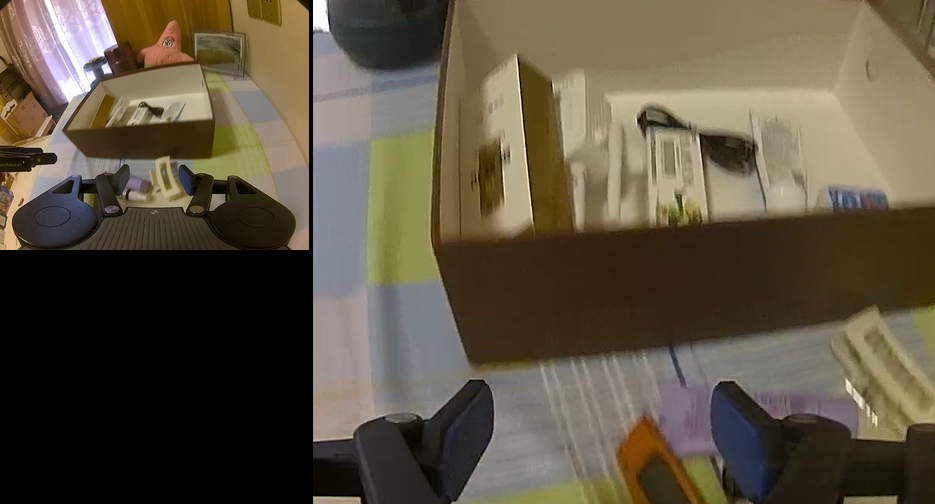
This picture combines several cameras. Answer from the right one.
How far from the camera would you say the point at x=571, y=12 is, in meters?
0.410 meters
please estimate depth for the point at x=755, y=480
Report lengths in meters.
0.105 meters
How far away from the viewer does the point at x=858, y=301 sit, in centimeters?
34.0 centimeters
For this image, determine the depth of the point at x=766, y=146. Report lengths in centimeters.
44.2 centimeters
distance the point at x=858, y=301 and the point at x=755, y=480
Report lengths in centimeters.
26.4 centimeters
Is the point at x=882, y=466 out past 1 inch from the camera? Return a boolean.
true
